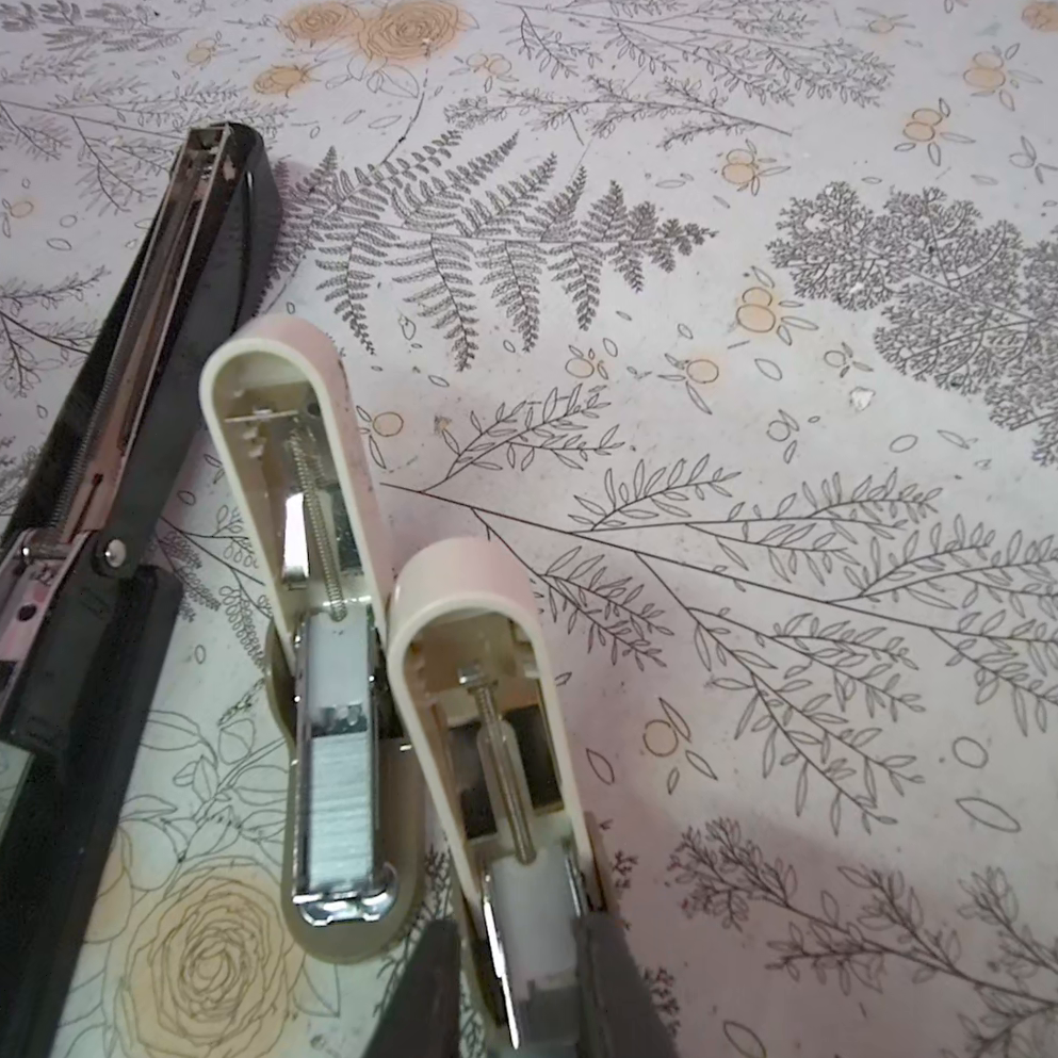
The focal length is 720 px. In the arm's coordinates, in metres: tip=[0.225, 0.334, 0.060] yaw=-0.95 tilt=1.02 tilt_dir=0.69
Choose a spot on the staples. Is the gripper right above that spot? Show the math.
Staples: pixel (336, 811)
Spot straight below the gripper: (523, 969)
Error right in the image ≈ -0.037 m
Error up in the image ≈ 0.026 m
Image right, in the arm's axes = (cos(yaw), sin(yaw)) = (cos(-0.95), sin(-0.95)) = (0.582, -0.813)
Image up, in the arm's axes = (-sin(yaw), cos(yaw)) = (0.813, 0.582)
Move = error right × image right + error up × image up = -0.037 × (0.582, -0.813) + 0.026 × (0.813, 0.582) = (0.000, 0.045) m
New position = tip + move = (0.225, 0.334) + (0.000, 0.045) = (0.225, 0.379) m
Length of the move = √(0.000² + 0.045²) = 0.045 m
Lined up (within 0.02 m)? 0.045 ≥ 0.02, so no
